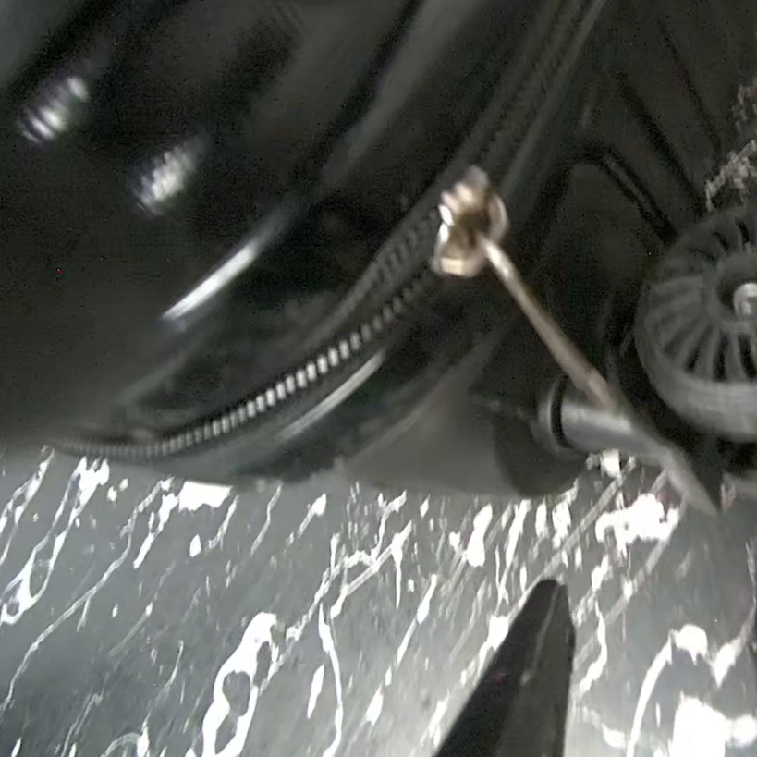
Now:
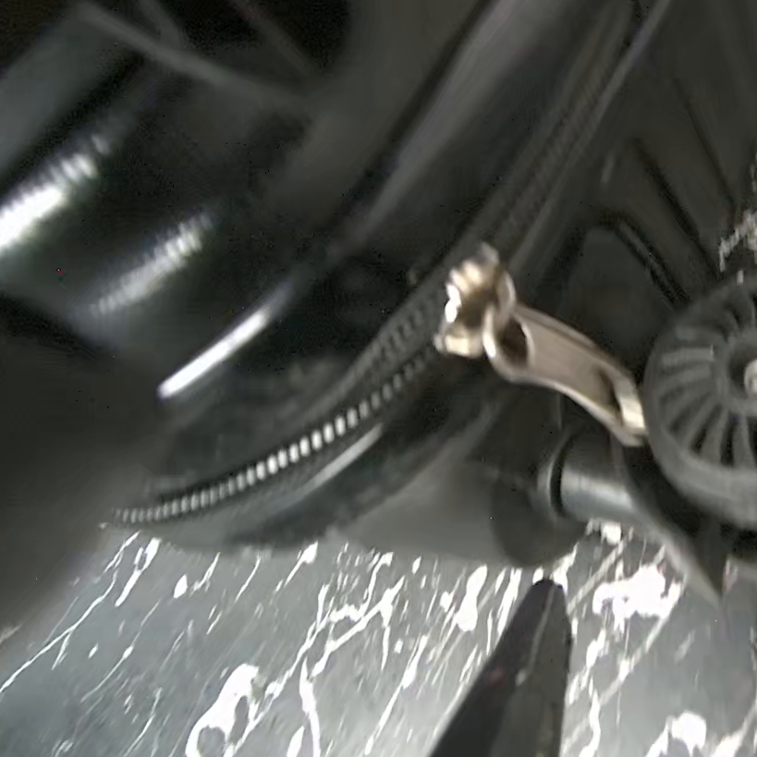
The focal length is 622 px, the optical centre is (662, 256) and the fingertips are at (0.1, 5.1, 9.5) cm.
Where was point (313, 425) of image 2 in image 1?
[317, 351]
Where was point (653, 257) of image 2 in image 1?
[640, 191]
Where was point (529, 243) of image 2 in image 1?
[516, 168]
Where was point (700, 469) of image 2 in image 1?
[694, 386]
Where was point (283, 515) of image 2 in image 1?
[293, 443]
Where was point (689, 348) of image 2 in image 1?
[679, 277]
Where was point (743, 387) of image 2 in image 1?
[733, 309]
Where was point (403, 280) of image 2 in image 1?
[386, 218]
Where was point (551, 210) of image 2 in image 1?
[537, 136]
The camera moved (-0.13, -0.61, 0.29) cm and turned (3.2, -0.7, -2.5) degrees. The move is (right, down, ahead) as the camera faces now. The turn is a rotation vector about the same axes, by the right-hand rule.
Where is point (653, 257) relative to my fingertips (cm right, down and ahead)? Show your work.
Match in image 1: (640, 191)
Lens distortion: small, but non-square pixels can throw off triangulation
Estimated depth: about 15.9 cm
Right of the camera = (x - centre x) * depth / focal length = (653 - 662) * 15.9 / 622 = -0.2 cm
Down from the camera = (y - centre y) * depth / focal length = (257 - 256) * 15.9 / 622 = 0.0 cm
From the fingertips = (right, down, depth) - fingertips = (-0.2, 0.0, 15.9) - (0.1, 5.1, 9.5) = (-0.3, -5.1, 6.4) cm
Between the fingers? no
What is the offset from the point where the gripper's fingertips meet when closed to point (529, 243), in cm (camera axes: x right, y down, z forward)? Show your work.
Match in image 1: (516, 168)
Lens distortion: small, but non-square pixels can throw off triangulation
Estimated depth: about 10.7 cm
Right of the camera = (x - centre x) * depth / focal length = (529 - 662) * 10.7 / 622 = -2.3 cm
Down from the camera = (y - centre y) * depth / focal length = (243 - 256) * 10.7 / 622 = -0.2 cm
From the fingertips = (right, down, depth) - fingertips = (-2.3, -0.2, 10.7) - (0.1, 5.1, 9.5) = (-2.4, -5.3, 1.2) cm
Between the fingers? no
